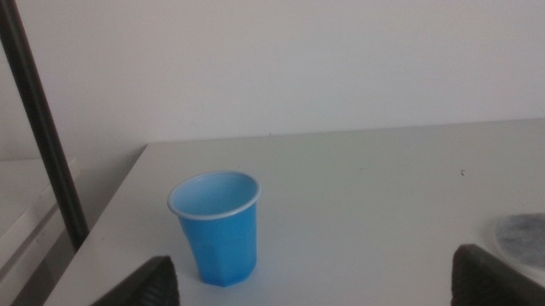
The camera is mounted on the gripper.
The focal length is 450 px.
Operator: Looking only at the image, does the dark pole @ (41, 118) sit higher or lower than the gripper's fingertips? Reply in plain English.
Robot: The dark pole @ (41, 118) is higher in the image.
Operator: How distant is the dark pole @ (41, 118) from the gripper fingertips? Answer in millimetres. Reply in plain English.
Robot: Something like 376 millimeters.
